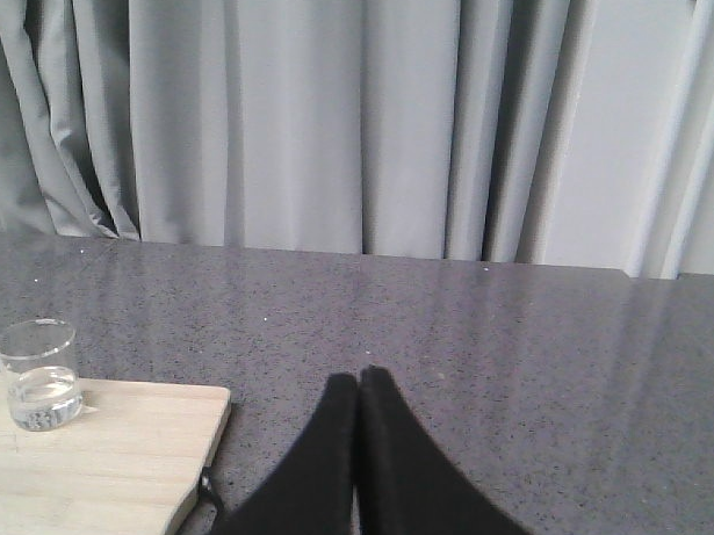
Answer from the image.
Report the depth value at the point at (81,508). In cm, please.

Somewhere near 33.5 centimetres.

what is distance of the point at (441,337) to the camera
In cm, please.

I'd estimate 57.7 centimetres.

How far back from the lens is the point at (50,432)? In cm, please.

39.4 centimetres.

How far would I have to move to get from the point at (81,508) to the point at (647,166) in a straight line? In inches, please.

Roughly 27.5 inches in a straight line.

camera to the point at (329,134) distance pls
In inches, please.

I'd say 27.7 inches.

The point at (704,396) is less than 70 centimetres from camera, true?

Yes.

